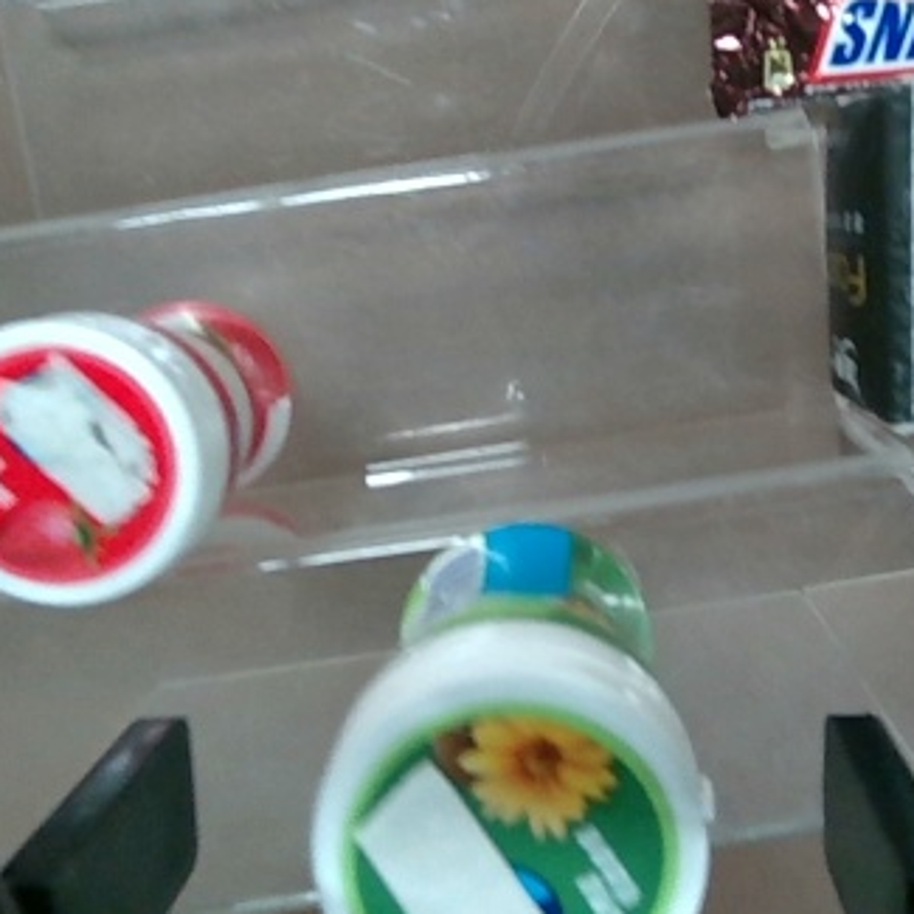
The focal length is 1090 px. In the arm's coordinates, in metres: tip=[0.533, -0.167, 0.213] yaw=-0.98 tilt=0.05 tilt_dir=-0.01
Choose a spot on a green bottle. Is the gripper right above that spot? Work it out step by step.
Green bottle: at (513, 808)
Where the gripper would land: (513, 728)
Offset right in the picture ≈ 0.001 m
Offset up in the picture ≈ -0.006 m
Picture right, in the arm's axes = (cos(yaw), sin(yaw)) = (cos(-0.98), sin(-0.98)) = (0.557, -0.830)
Picture up, in the arm's axes = (-sin(yaw), cos(yaw)) = (0.830, 0.557)
Move = offset right * picture right + offset up * picture up = 0.001 * (0.557, -0.830) + (-0.006) * (0.830, 0.557) = (-0.004, -0.004) m
New position = tip + move = (0.533, -0.167) + (-0.004, -0.004) = (0.529, -0.171) m
Length of the move = sqrt((-0.004)^2 + (-0.004)^2) = 0.006 m
Lined up (within 0.02 m)? 0.006 < 0.02, so yes
